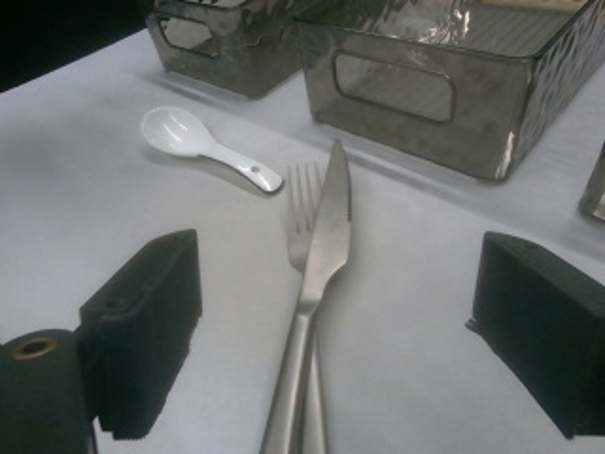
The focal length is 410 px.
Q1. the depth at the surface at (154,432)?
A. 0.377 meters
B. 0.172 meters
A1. B

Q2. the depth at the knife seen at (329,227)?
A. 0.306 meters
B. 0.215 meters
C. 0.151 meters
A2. B

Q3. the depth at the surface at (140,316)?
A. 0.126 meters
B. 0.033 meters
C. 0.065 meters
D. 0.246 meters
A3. C

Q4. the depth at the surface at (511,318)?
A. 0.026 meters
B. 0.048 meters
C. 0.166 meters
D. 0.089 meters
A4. D

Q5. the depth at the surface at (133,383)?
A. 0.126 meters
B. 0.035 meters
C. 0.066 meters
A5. C

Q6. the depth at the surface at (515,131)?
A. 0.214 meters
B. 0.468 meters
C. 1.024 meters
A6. A

